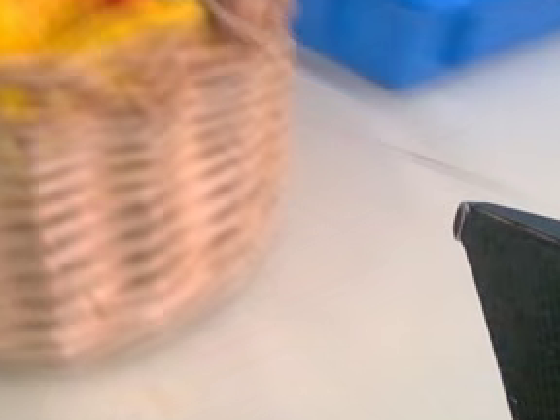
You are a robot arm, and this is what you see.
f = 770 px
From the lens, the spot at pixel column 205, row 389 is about 23.2 cm away.
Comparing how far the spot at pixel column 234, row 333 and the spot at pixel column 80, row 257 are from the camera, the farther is the spot at pixel column 234, row 333.
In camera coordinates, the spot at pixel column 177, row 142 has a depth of 20.5 cm.
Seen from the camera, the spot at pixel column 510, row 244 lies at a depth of 9.6 cm.
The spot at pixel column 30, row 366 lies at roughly 22.9 cm from the camera.
